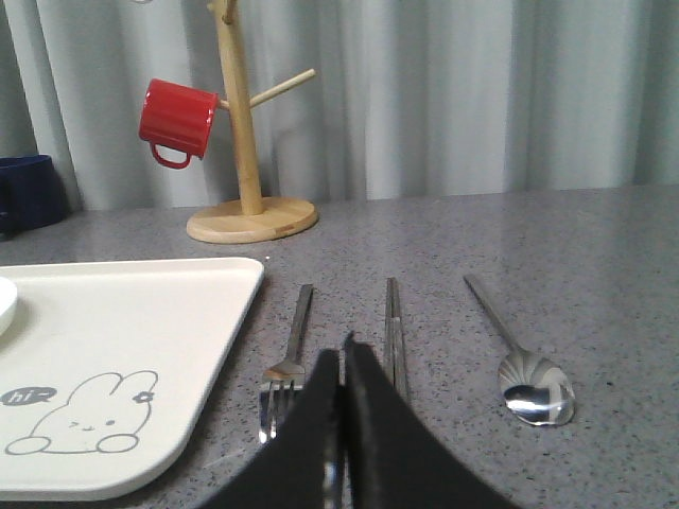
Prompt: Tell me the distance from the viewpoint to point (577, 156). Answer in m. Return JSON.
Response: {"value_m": 0.65}

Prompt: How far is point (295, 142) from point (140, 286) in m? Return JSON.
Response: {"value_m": 0.30}

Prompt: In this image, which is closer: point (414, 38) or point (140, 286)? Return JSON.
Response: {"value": "point (140, 286)"}

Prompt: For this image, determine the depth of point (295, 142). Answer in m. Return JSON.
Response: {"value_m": 0.66}

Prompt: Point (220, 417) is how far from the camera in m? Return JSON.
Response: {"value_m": 0.28}

